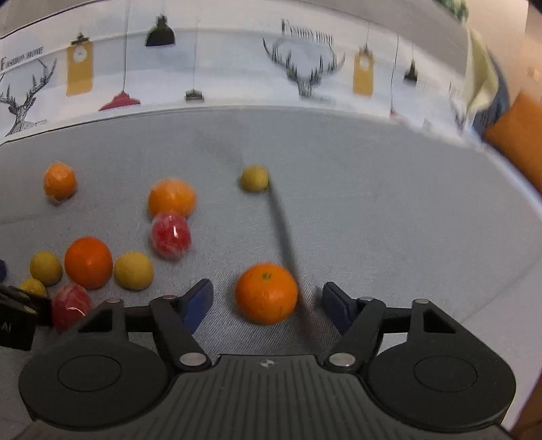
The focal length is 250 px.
**Question:** Suppose a caption reads 'the orange fruit at (266, 290) appears on the right side of the yellow fruit at (134, 274)'. Is the caption correct?
**Answer:** yes

**Question:** To move the yellow fruit at (134, 274) off the picture by the shortest route, should it be slid left or right?
**Answer:** left

